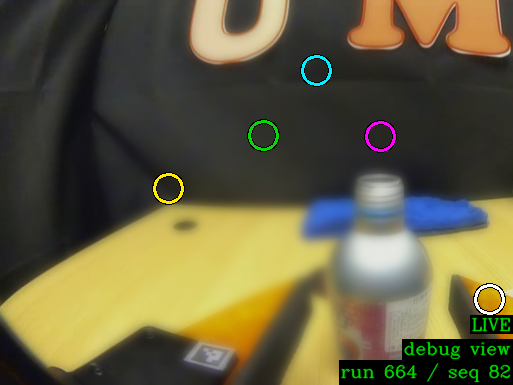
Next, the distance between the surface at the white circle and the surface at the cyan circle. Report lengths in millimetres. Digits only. 567
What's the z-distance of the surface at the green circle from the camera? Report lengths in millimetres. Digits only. 628
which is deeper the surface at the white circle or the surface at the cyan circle surface at the cyan circle
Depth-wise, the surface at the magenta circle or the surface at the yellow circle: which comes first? surface at the magenta circle
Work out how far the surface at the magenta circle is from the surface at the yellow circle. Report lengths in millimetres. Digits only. 564
